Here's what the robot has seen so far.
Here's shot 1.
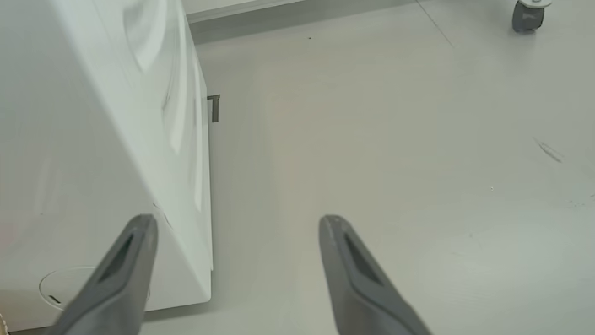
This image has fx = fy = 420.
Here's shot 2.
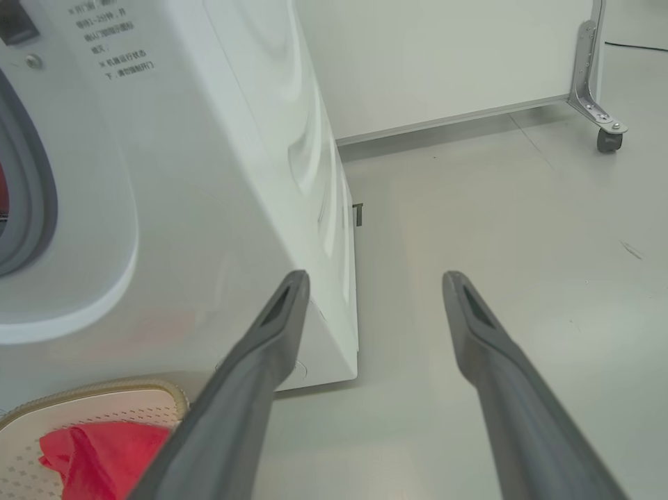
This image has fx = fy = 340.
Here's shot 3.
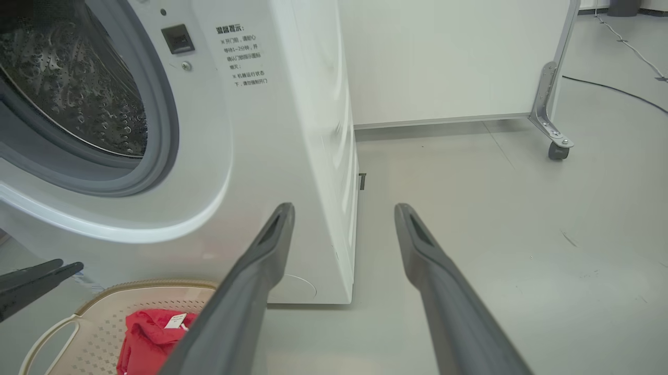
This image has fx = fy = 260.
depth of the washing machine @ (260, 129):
10 inches.
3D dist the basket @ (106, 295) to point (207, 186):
12 inches.
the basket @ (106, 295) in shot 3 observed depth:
16 inches.
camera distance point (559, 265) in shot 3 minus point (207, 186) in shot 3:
6 inches.
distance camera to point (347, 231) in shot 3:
18 inches.
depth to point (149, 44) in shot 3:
9 inches.
